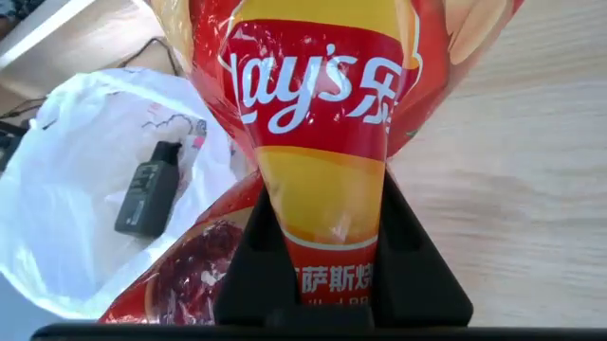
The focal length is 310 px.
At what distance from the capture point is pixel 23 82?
3.217 feet

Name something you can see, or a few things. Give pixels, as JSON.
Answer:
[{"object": "shopping bag", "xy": [65, 189]}, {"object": "bottle", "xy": [147, 193]}]

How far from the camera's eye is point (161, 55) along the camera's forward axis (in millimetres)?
634

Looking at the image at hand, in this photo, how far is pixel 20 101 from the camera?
0.970m

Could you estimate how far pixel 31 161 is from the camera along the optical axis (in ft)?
1.262

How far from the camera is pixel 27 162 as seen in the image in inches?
15.02

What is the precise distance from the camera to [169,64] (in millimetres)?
599

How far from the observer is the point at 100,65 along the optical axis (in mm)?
827

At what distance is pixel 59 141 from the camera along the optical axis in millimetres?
402
